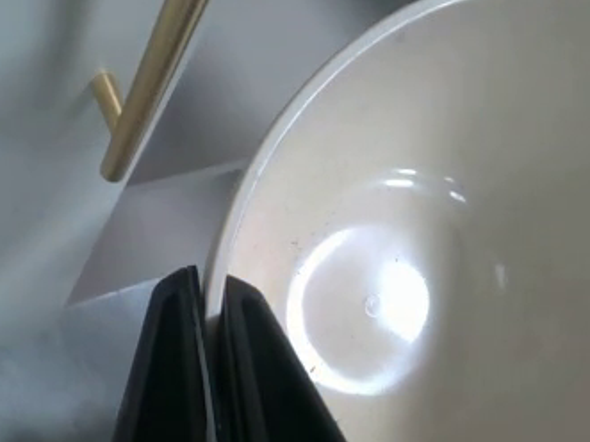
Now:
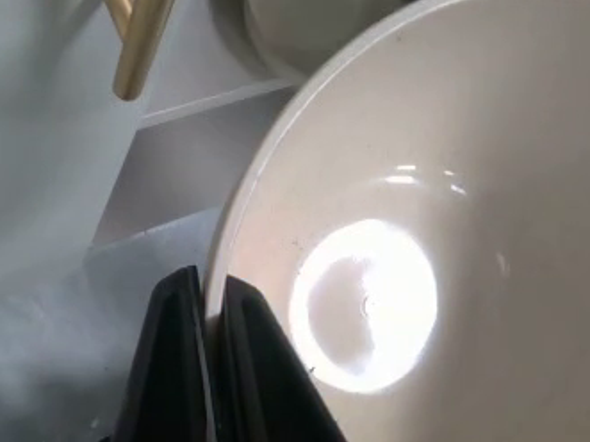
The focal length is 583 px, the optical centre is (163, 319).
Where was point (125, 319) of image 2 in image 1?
[96, 375]
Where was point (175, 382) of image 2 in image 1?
on the gripper
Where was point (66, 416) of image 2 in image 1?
out of view
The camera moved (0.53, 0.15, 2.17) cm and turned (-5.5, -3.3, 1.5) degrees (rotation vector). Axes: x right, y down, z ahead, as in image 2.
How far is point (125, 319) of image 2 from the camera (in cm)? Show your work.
Match in image 1: (96, 375)
Lens distortion: small
Without the rotation = (96, 375) rotated by (5.5, 3.3, -1.5) degrees = (131, 320)
Parallax in x = 131 - 125 = 6 px, too small to triangulate
Depth ≈ 75.6 cm
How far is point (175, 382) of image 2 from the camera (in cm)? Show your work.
Match in image 1: it moves with the camera, so can't triangulate
Depth ≈ 8.9 cm
